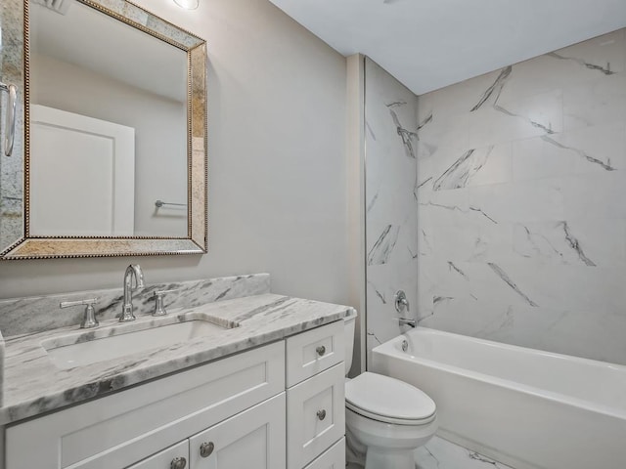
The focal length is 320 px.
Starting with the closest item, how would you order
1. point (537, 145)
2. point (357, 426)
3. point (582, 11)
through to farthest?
1. point (357, 426)
2. point (582, 11)
3. point (537, 145)

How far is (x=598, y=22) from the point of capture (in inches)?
75.0

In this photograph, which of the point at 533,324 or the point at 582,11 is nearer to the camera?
the point at 582,11

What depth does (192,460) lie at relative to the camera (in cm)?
77

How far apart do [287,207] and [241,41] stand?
84 cm

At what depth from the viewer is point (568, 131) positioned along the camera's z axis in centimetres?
214

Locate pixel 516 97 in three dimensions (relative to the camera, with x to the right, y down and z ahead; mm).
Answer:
(1480, -997, 2350)

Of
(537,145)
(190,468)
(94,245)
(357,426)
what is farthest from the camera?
(537,145)

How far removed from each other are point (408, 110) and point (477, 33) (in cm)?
79

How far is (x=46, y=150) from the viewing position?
1.00 meters

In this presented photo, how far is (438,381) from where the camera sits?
1946mm

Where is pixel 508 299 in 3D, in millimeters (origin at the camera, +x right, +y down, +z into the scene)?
(1428, 476, 2369)

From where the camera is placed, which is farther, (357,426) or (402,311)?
(402,311)

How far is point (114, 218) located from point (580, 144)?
8.75ft

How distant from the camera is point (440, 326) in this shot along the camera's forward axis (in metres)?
2.68

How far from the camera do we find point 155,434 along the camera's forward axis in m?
0.71

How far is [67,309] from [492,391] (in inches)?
78.7

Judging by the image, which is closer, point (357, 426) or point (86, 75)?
point (86, 75)

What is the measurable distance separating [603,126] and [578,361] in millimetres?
1471

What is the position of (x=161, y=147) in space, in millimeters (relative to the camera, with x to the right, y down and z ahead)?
(-598, -346, 1280)

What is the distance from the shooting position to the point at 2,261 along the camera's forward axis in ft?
3.05

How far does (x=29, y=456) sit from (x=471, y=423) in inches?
79.3

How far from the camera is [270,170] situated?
5.52ft
